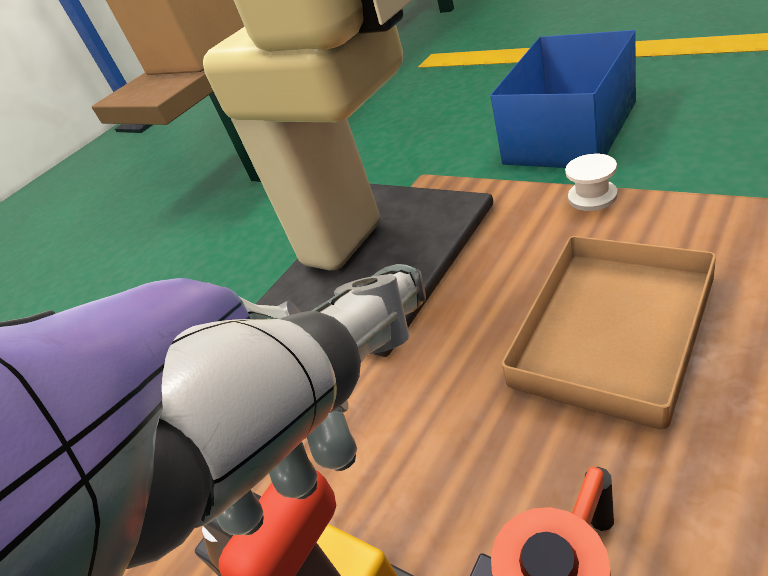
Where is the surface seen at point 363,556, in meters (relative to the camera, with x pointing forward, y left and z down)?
(0.644, 0.022, 0.294)

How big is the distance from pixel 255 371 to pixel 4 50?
512.4cm

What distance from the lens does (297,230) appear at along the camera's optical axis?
108.1 cm

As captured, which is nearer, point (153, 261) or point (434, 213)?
point (434, 213)

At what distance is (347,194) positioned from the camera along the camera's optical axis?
1.09 m

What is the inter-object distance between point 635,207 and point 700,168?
1534mm

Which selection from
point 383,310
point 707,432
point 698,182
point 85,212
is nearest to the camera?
point 383,310

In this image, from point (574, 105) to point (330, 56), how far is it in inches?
73.25

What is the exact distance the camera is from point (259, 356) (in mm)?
101

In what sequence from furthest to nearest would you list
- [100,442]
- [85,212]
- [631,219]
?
[85,212], [631,219], [100,442]

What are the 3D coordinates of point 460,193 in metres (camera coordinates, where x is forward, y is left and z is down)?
(1.217, -0.158, -0.195)

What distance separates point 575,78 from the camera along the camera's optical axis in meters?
2.93

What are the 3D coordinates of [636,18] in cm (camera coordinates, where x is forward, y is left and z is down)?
(358.6, -153.7, -164.0)

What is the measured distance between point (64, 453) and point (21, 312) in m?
3.45

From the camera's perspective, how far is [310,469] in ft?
0.61

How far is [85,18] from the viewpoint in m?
4.18

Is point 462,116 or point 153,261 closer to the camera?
point 153,261

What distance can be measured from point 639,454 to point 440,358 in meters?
0.32

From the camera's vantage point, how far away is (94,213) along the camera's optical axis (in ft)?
12.03

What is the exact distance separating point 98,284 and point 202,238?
0.57 m

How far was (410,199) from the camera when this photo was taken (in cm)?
125.4

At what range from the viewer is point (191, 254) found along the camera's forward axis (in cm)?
295.6
